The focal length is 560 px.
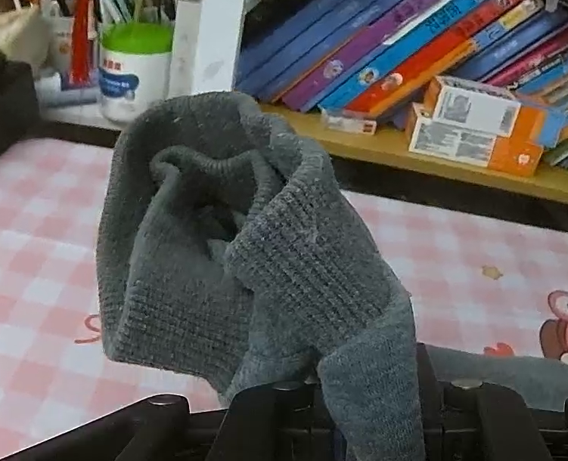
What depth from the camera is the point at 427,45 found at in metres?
0.569

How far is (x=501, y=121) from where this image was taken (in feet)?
1.786

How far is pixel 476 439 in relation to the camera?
0.086 m

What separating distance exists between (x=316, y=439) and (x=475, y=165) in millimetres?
525

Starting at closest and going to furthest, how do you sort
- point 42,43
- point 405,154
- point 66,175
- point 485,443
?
point 485,443 → point 66,175 → point 405,154 → point 42,43

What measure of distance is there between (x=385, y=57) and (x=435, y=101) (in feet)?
0.262

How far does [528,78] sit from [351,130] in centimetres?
20.7

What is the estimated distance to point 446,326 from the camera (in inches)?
15.76

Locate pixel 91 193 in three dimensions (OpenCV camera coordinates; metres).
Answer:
(-0.174, -0.032, 0.487)

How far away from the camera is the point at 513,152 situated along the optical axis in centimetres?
55.9

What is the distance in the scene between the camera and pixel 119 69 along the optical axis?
0.583m

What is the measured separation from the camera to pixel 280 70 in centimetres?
60.1

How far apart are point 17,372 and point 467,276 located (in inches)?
13.99

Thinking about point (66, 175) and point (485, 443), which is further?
point (66, 175)

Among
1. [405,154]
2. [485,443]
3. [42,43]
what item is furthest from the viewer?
[42,43]

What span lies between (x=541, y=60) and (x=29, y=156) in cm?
55.3

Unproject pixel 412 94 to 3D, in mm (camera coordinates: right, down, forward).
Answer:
(137, -148, 593)

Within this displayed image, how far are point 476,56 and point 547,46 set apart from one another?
82 mm

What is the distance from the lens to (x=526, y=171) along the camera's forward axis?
569mm

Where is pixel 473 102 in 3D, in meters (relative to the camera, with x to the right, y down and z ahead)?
(0.189, -0.130, 0.537)

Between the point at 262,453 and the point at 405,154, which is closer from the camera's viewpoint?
the point at 262,453

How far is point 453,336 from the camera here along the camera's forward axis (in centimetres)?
39.2

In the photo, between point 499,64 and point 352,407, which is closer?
point 352,407
